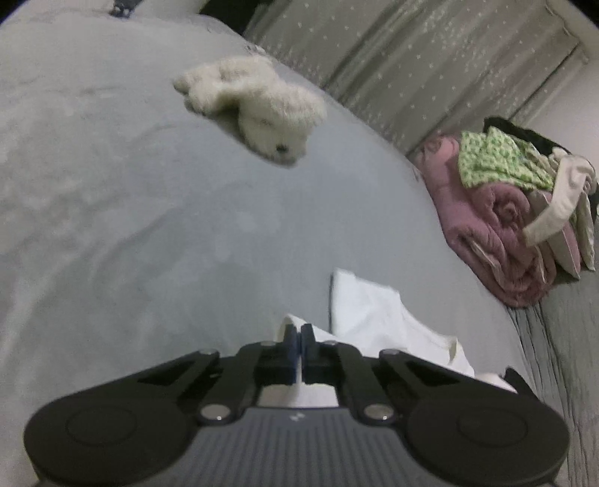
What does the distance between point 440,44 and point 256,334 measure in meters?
2.285

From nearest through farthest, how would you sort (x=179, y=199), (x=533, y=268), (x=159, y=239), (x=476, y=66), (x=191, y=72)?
(x=159, y=239)
(x=179, y=199)
(x=191, y=72)
(x=533, y=268)
(x=476, y=66)

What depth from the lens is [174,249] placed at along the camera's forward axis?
0.208 meters

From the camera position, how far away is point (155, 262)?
7.52 inches

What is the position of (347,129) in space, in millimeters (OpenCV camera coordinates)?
(162, -444, 833)

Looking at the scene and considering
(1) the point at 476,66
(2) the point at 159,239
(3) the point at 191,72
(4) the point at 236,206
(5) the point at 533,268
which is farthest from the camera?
(1) the point at 476,66

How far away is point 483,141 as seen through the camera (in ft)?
2.739

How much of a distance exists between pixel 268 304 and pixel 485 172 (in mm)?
838

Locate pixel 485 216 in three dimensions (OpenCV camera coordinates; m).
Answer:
(0.564, -0.144, 0.696)

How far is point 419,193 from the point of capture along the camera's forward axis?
2.913 ft

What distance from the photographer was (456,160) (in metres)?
0.945

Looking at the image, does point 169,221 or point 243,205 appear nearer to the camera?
point 169,221

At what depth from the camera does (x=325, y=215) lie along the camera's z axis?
0.386m

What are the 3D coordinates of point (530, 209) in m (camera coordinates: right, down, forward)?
(0.720, -0.171, 0.631)

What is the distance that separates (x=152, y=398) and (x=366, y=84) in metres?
2.220

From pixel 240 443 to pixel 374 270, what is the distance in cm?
34.7

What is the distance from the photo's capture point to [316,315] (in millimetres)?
260

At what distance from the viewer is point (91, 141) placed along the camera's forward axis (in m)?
0.206

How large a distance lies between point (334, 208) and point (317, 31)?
1.999 m

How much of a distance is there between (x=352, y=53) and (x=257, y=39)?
76.1cm

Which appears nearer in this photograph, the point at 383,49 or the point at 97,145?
the point at 97,145

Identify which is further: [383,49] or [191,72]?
[383,49]

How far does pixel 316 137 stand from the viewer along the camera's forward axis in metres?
0.580
